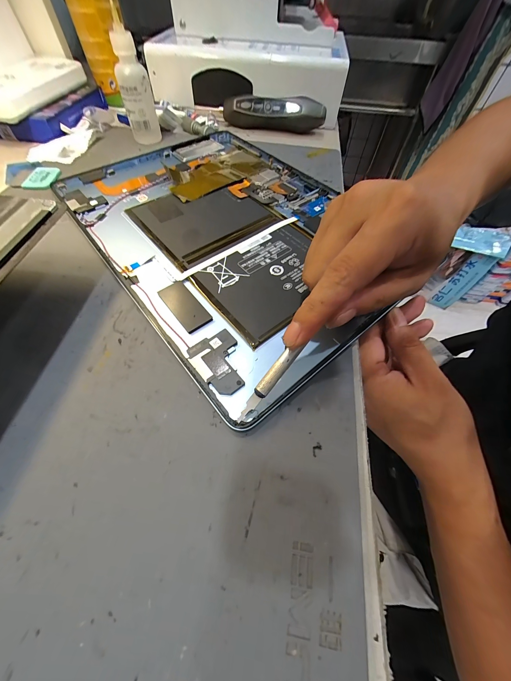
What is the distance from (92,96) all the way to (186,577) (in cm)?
60.2

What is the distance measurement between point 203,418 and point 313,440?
0.202 feet

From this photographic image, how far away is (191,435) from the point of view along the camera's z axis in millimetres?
132

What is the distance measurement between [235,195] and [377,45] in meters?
1.366

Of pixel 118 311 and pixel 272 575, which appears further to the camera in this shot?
pixel 118 311

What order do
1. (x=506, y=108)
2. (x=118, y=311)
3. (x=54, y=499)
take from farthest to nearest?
(x=506, y=108)
(x=118, y=311)
(x=54, y=499)

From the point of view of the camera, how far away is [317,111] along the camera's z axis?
34.6cm

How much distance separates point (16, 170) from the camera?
0.278 metres

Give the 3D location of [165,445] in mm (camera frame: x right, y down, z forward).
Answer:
(-47, 55, 129)

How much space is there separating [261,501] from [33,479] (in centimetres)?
11.1

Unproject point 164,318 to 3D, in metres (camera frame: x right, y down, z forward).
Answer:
(-0.064, -0.016, 0.172)

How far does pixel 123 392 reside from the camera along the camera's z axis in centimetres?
14.4

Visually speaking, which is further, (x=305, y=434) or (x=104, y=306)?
(x=104, y=306)

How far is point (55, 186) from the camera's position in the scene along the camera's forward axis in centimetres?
25.3

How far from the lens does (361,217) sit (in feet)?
0.404

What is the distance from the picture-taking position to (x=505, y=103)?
225 millimetres

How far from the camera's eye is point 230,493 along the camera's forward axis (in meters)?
0.119

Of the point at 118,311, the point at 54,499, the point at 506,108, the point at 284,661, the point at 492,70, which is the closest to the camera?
the point at 284,661

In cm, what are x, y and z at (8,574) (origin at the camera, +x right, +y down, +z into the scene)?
(-10.1, 9.6, 10.1)

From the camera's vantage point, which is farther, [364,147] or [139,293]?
[364,147]

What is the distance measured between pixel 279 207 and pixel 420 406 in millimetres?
211

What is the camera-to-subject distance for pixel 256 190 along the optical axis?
257 mm

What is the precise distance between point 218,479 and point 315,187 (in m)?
0.280
